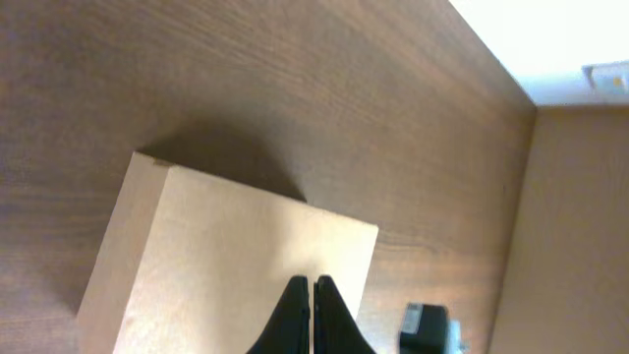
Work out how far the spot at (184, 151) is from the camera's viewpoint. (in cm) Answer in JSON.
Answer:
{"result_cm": 27.5}
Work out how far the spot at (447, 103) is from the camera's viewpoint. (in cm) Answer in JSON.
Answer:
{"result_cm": 55.1}
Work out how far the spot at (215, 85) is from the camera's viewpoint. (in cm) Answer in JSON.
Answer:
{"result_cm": 28.6}
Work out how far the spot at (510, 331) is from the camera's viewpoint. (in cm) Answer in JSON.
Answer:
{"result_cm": 83.9}
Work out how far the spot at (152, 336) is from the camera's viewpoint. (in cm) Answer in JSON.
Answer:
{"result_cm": 17.6}
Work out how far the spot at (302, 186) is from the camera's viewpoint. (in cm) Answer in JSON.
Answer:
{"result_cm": 36.4}
